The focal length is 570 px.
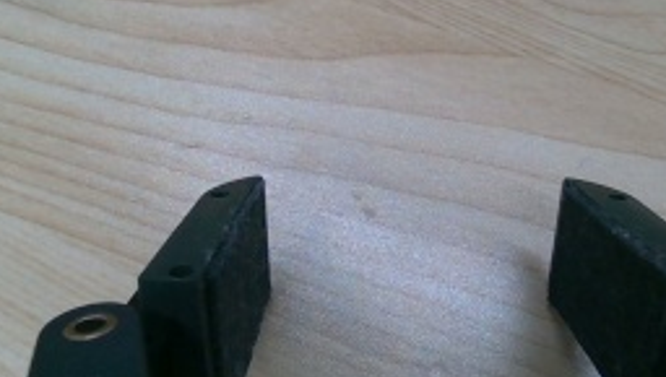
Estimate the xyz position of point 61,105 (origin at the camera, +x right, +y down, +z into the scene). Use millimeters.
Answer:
(-65, -20, 141)

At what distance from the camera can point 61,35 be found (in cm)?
15.1

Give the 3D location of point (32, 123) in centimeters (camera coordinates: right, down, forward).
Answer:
(-7.1, -1.5, 13.9)

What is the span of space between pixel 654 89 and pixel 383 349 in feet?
0.306

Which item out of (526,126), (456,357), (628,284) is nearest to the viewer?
(628,284)

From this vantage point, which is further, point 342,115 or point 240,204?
point 342,115

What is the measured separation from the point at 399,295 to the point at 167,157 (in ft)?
0.202

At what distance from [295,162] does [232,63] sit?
1.31 inches

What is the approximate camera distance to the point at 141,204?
12.7cm

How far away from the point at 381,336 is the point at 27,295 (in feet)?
0.238

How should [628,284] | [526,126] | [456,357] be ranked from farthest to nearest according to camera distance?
[526,126], [456,357], [628,284]

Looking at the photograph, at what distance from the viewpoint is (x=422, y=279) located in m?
0.116

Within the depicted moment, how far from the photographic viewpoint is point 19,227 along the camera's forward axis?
12.6 centimetres

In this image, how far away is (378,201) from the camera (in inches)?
4.92

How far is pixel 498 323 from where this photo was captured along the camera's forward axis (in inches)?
4.36

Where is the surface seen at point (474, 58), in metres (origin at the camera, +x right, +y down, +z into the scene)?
(0.036, -0.033, 0.142)

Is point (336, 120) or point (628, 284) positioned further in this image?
point (336, 120)

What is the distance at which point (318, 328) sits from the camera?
0.112 m

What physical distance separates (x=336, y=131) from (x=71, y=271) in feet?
0.212

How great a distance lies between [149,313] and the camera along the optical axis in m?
0.068

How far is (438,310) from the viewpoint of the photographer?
4.44 inches

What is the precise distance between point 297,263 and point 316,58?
0.180 feet
